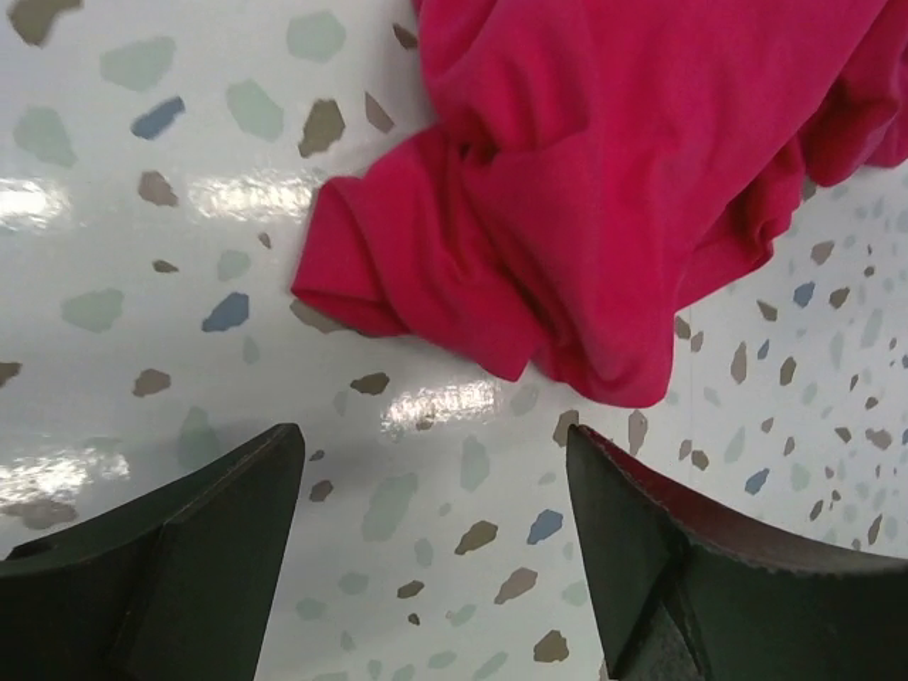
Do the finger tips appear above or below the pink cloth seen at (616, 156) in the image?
In the image, the finger tips are below the pink cloth seen at (616, 156).

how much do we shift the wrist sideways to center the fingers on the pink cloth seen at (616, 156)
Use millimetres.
It comes to 59 millimetres right.

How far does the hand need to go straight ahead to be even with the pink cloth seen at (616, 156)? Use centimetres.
I'd say 8.5 centimetres.

